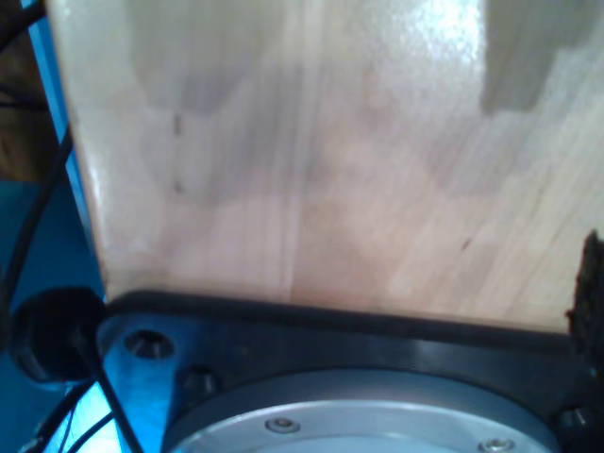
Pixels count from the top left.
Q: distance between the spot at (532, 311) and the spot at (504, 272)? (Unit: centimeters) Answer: 1.6 cm
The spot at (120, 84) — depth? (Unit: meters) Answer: 0.097 m
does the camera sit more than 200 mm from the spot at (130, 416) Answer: no
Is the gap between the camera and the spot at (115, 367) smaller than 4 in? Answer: no
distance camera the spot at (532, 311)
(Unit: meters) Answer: 0.130 m
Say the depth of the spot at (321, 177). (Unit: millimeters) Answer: 108 mm
